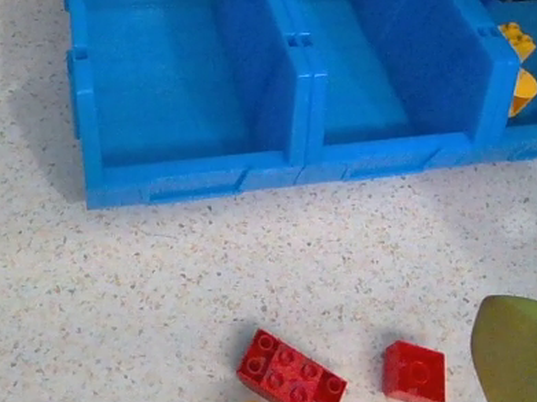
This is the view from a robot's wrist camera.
gripper close to the red brick at column 293, row 377: should it move right or left to back off?
Left
If the camera-carrying gripper advances 400 mm, do the fingertips travel past the point even with the red brick at column 293, row 377?
Yes
